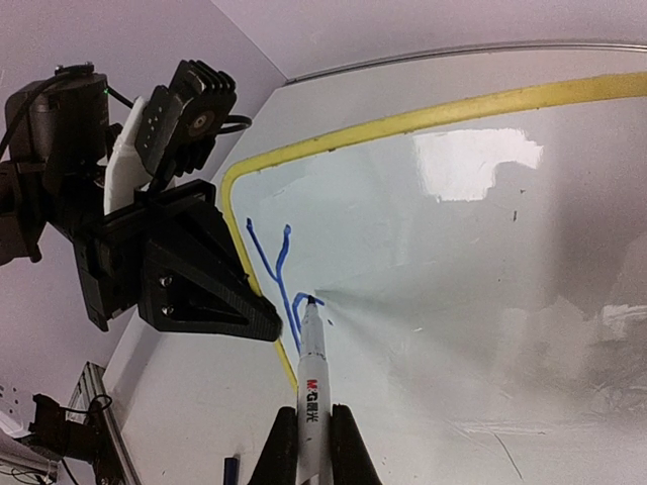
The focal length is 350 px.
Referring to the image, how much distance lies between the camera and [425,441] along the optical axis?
5.58 inches

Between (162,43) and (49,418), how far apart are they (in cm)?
68.2

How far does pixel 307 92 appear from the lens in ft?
1.974

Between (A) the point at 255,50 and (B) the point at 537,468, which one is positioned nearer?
(B) the point at 537,468

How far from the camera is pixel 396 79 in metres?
0.454

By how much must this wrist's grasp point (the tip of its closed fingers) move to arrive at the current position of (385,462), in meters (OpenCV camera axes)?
(0.037, 0.072, 0.074)

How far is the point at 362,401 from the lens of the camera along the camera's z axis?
156 mm

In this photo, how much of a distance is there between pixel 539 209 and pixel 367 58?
1.954 ft

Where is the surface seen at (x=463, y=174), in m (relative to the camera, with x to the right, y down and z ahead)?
(0.040, -0.019, 0.088)

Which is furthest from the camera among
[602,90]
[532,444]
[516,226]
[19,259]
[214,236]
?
[19,259]

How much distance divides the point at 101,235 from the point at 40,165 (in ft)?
0.289

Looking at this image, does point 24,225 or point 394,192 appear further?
point 24,225

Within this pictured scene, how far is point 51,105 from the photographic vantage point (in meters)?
0.150

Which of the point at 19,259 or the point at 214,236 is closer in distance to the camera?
the point at 214,236

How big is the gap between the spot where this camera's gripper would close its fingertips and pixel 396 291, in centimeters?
5.0

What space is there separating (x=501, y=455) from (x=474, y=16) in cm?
50.8

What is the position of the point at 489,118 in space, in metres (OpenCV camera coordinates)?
(0.044, -0.032, 0.077)

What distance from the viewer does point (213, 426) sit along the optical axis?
1.098 feet

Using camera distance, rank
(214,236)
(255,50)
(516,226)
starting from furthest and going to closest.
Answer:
(255,50) > (214,236) > (516,226)

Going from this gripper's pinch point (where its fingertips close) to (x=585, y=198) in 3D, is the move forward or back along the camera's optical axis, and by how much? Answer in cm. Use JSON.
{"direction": "back", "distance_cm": 2.5}

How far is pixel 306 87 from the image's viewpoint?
61.8cm

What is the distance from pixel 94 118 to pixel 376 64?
511 mm

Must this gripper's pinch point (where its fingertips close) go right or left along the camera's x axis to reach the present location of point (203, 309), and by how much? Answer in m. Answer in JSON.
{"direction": "left", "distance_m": 0.065}

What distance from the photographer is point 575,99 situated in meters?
0.061

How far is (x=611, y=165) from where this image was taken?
61 mm

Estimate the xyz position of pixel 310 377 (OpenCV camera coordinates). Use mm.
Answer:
(-2, 41, 103)

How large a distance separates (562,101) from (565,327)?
0.213 feet
